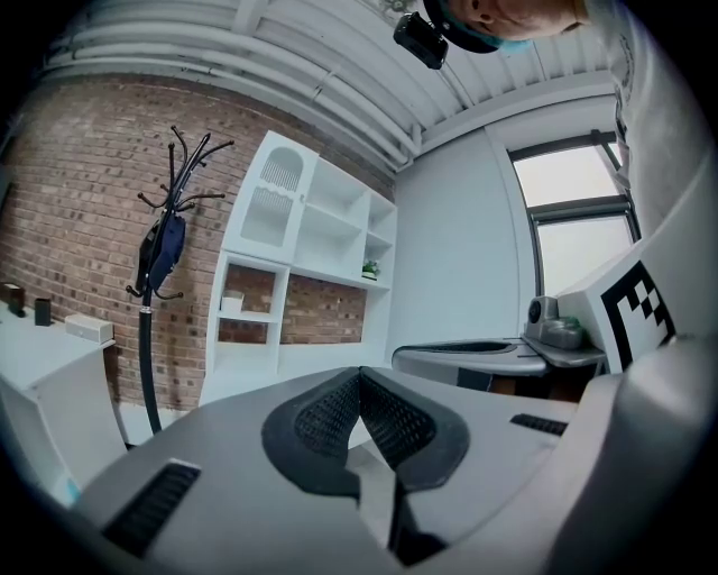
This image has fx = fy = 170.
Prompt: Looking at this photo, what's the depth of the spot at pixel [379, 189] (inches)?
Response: That's 63.7 in.

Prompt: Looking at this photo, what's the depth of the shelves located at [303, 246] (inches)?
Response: That's 40.7 in.

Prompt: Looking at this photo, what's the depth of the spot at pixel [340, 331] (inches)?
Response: That's 50.6 in.

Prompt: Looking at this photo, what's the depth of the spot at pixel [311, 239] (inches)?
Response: That's 42.1 in.

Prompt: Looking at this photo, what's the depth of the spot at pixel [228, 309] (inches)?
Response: That's 24.7 in.

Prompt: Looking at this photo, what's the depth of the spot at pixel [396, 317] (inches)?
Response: That's 57.6 in.

